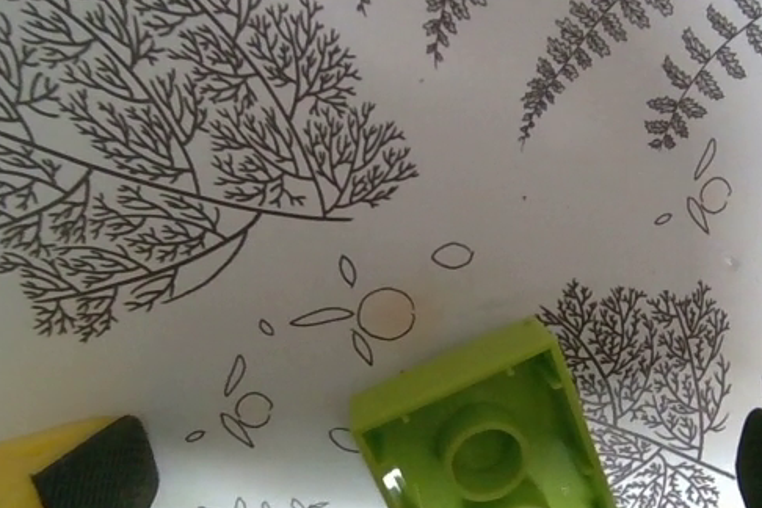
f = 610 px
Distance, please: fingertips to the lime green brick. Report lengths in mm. It's 5 mm.
